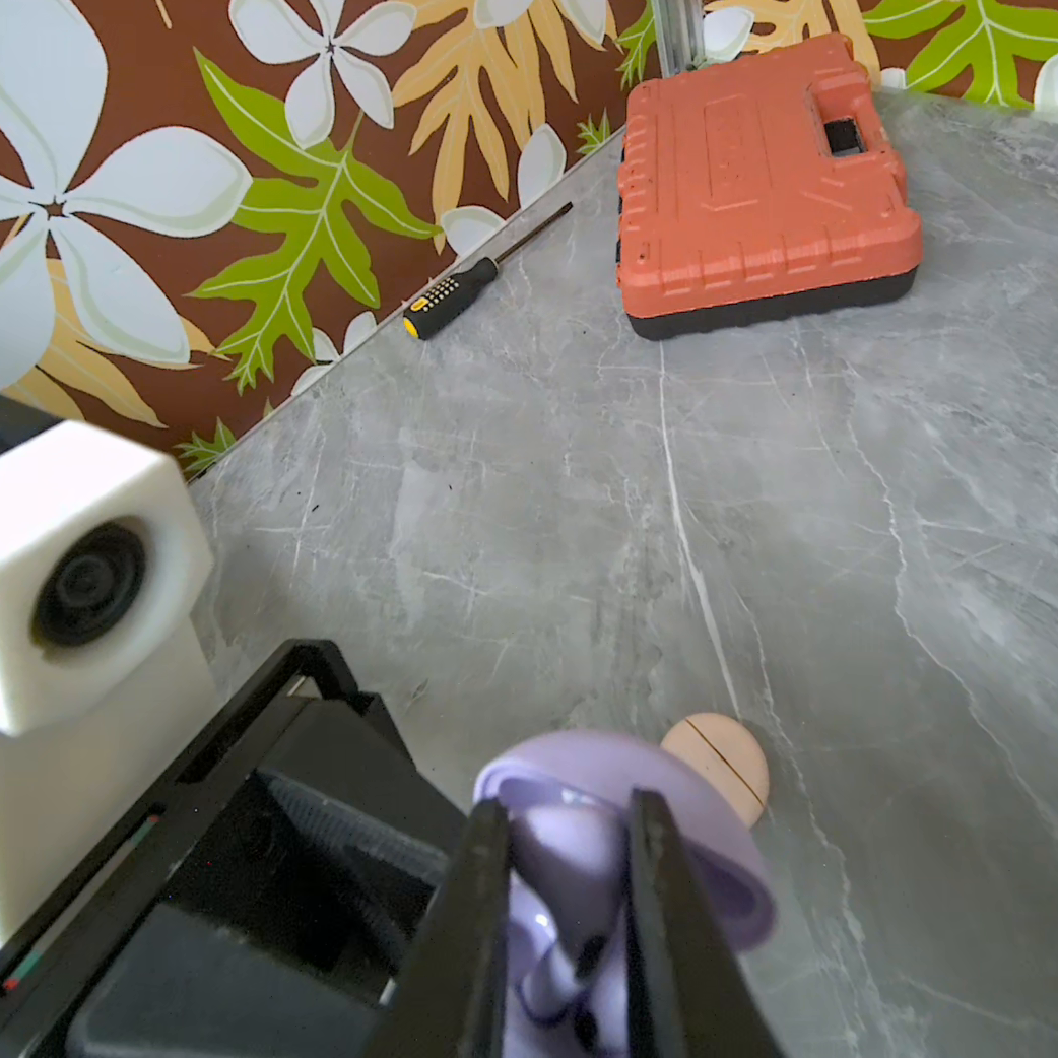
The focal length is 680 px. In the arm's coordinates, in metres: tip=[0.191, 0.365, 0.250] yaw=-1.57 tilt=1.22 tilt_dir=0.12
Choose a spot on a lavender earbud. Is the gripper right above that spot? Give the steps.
Lavender earbud: at (558, 853)
Where the gripper would land: (570, 850)
Error right in the image ≈ -0.001 m
Error up in the image ≈ 0.000 m
Image right, in the arm's axes = (cos(yaw), sin(yaw)) = (cos(-1.57), sin(-1.57)) = (0.001, -1.000)
Image up, in the arm's axes = (-sin(yaw), cos(yaw)) = (1.000, 0.001)
Move = error right × image right + error up × image up = -0.001 × (0.001, -1.000) + 0.000 × (1.000, 0.001) = (0.000, 0.001) m
Goal = tip + move = (0.191, 0.365) + (0.000, 0.001) = (0.191, 0.366) m
Length of the move = √(0.000² + 0.001²) = 0.001 m
Lined up (within 0.02 m)? 0.001 < 0.02, so yes
